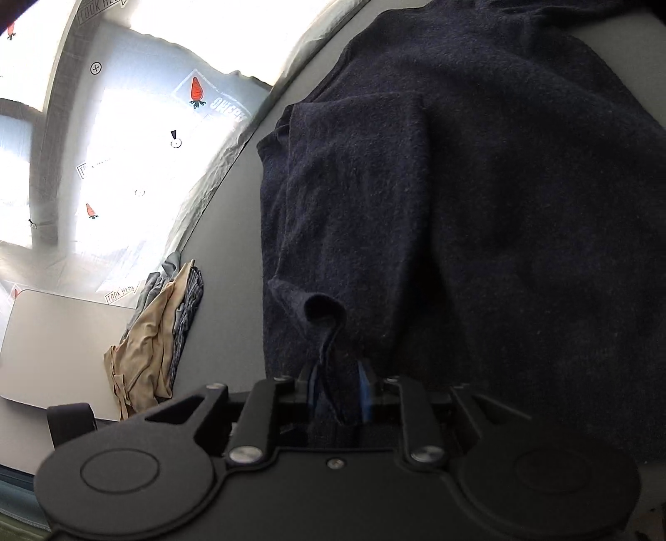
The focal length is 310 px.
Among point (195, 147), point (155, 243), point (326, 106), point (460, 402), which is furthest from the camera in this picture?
point (155, 243)

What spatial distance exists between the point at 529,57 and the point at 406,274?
17.9 cm

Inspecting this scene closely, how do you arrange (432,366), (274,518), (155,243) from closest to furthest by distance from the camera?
(274,518) < (432,366) < (155,243)

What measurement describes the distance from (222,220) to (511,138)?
0.56 metres

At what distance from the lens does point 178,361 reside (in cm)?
63.1

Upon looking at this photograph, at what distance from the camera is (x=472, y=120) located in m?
0.18

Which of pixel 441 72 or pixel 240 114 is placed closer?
pixel 441 72

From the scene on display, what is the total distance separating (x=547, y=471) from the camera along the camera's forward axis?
0.04 metres

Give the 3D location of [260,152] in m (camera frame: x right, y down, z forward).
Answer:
(-0.125, -0.214, 0.443)

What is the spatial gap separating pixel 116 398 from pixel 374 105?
918 millimetres

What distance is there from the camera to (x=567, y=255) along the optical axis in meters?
0.12

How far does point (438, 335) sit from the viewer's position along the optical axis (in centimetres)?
16.8

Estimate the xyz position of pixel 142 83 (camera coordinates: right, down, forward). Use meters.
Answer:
(-0.403, -0.418, 0.429)

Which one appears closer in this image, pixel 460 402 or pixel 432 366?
pixel 460 402

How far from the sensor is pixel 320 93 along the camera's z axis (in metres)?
0.39

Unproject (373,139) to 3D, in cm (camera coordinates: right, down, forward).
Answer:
(2.6, -11.5, 22.0)

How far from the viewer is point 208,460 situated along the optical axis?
0.05m

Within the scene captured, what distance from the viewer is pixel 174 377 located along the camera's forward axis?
63.8 centimetres

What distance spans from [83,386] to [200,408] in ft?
3.12

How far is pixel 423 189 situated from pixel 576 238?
0.09 meters

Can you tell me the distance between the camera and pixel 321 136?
28.3 cm

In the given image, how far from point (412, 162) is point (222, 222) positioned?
50.5 cm

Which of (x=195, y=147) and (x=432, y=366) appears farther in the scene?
(x=195, y=147)
